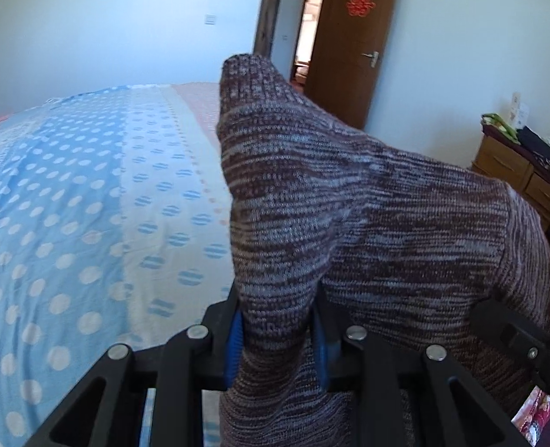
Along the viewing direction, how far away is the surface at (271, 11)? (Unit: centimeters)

approx. 310cm

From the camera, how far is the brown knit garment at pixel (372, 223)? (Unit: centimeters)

approx. 12cm

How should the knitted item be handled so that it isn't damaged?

Grip a thick fold of it gently and lift it slowly, so the knit doesn't stretch or snag.

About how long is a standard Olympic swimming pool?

It is 50 metres long.

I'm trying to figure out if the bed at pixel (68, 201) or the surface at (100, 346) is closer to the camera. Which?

the surface at (100, 346)

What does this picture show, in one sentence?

It shows a gripper holding a marled knit garment in a bedroom, beside a bed with a patterned cover.

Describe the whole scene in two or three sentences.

In a bedroom, black gripper jaws hold up a marled brown and grey knit garment. To the left is a bed with a blue and white patterned cover, and to the right is a wooden cabinet with some items on top. A brown door with a red decoration stands open at the back, against pale walls.

